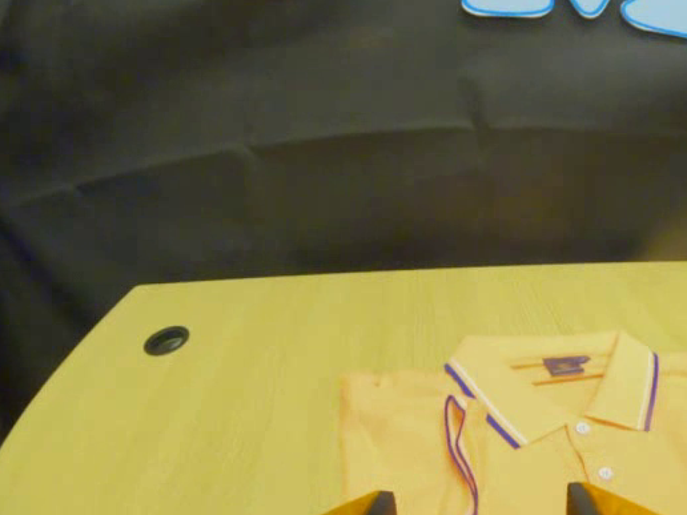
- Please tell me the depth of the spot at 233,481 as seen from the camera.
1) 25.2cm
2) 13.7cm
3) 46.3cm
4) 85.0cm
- 1
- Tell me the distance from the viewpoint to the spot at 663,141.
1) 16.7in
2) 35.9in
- 1
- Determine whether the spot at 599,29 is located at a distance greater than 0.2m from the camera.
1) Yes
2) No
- 1
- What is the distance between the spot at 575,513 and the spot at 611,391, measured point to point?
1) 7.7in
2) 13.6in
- 1
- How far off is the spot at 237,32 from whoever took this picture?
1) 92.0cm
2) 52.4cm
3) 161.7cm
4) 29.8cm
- 2
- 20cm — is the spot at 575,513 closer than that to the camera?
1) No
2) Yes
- 2
